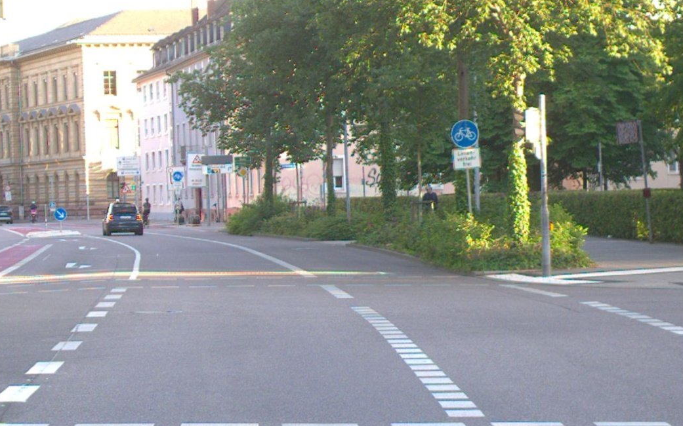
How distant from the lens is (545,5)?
4393 cm

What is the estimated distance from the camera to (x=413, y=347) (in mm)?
22432

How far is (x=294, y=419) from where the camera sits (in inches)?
619

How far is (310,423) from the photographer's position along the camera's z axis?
50.9ft

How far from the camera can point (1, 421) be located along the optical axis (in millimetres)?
15636

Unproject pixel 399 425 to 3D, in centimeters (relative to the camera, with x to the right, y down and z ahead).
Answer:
(40, 145, 1548)

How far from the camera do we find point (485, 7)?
43263 mm

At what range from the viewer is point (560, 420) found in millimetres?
15666

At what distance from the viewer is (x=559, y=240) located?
44173 millimetres

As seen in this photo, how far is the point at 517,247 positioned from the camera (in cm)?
4410

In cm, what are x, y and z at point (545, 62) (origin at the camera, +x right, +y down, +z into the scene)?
(395, -290, 4372)

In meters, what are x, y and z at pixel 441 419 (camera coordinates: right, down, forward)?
(0.70, 1.43, 15.72)
